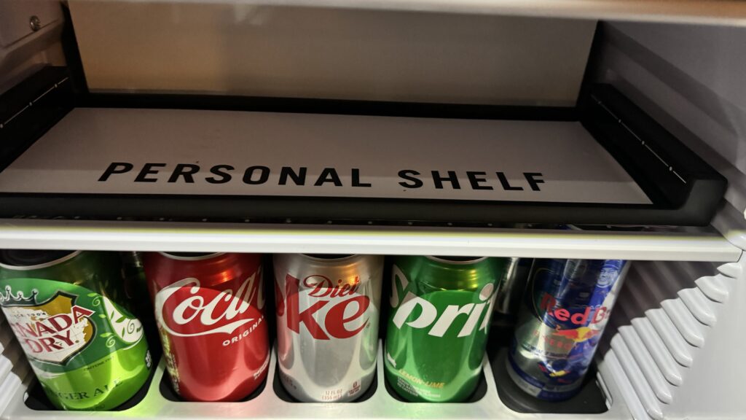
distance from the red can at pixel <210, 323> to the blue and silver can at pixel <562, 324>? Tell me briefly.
Roughly 21.4 centimeters.
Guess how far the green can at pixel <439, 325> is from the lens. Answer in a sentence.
Its depth is about 44.5 centimeters.
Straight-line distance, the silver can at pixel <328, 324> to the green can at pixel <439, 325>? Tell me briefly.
Approximately 6.6 centimeters.
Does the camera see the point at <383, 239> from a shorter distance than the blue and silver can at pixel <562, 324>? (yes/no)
Yes
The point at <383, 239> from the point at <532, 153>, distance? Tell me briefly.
Roughly 12.2 centimeters.
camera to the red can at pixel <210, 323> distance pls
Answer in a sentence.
It's about 43.5 centimeters away.
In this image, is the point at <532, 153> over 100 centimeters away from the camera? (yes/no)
No
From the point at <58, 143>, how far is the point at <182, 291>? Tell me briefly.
Roughly 11.7 centimeters in a straight line.
